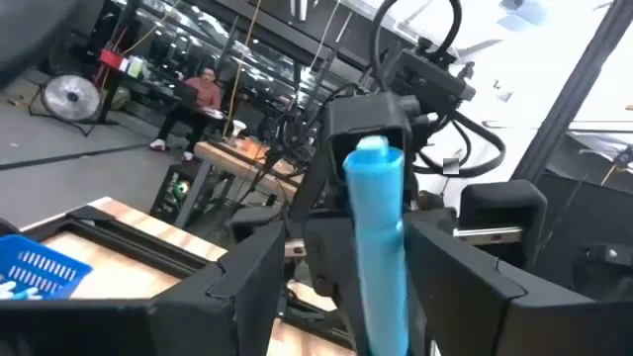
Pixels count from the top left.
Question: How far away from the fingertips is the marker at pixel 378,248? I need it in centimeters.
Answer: 1.1 cm

